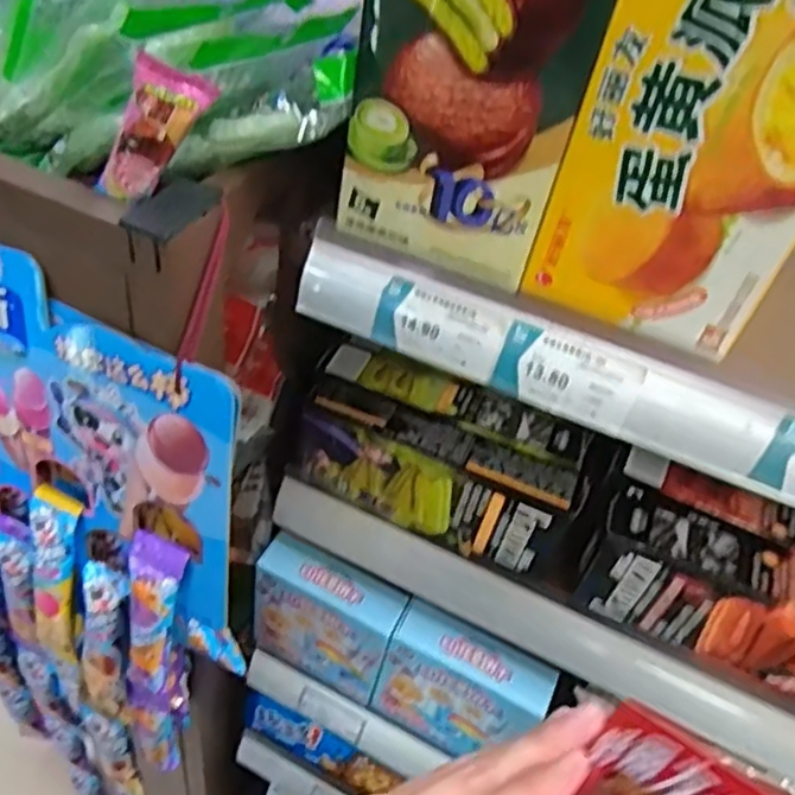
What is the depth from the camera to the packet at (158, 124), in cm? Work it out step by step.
Opposite edges: (177, 69), (119, 200)
Real span parallel to the image plane ~ 7.1 cm
Apparent span = sqrt((177 - 119)**2 + (200 - 69)**2) = 143 px
Focal length ~ 750 px
Depth = focal length * real span / apparent span = 750 * 7.1 / 143 = 37.2 cm
